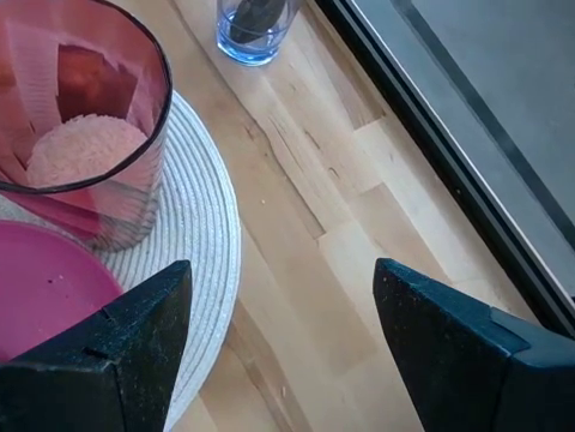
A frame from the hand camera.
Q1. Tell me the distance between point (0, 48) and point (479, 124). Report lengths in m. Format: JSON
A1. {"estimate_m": 1.664}

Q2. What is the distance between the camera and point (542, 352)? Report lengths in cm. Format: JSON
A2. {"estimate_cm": 6.4}

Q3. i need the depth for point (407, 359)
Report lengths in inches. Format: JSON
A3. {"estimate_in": 3.7}

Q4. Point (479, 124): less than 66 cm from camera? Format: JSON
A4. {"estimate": false}

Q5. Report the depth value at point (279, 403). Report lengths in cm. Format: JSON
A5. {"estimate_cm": 27.4}

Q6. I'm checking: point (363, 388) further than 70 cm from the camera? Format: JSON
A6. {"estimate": false}

